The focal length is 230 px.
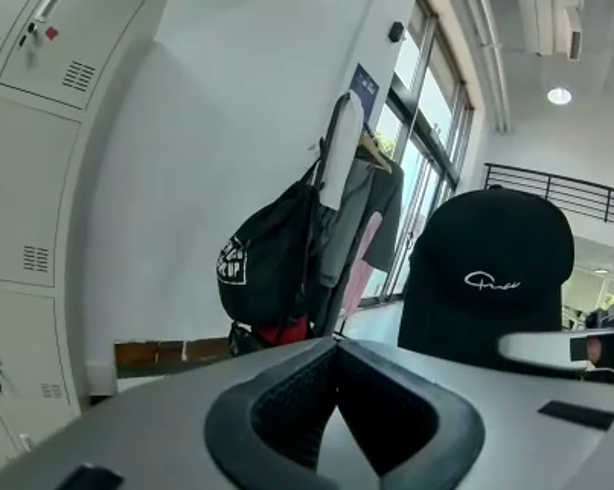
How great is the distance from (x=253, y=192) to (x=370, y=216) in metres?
0.643

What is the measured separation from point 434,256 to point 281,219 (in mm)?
528

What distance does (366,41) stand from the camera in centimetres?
130.1

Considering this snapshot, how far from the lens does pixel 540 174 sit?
357.1cm

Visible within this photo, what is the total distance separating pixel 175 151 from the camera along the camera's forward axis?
925 mm

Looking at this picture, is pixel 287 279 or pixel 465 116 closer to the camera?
pixel 287 279

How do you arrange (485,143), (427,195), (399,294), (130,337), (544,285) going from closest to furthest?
1. (544,285)
2. (130,337)
3. (427,195)
4. (399,294)
5. (485,143)

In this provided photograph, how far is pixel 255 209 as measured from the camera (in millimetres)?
1270

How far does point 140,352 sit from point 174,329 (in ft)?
0.733

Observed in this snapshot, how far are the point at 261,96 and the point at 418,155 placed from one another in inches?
100.22

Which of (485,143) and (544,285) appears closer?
(544,285)

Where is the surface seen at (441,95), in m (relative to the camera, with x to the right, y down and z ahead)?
(2.076, -2.376, 2.827)

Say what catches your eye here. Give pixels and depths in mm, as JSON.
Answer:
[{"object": "cap", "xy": [494, 276], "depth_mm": 170}, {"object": "coat rack", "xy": [342, 169], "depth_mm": 830}]

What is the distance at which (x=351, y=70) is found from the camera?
1.322 meters

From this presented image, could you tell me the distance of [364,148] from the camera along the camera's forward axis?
37.21 inches

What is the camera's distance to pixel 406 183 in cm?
279.3

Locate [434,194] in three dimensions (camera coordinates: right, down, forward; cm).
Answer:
(217.5, -86.3, 349.4)

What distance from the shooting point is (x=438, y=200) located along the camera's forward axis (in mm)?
3647
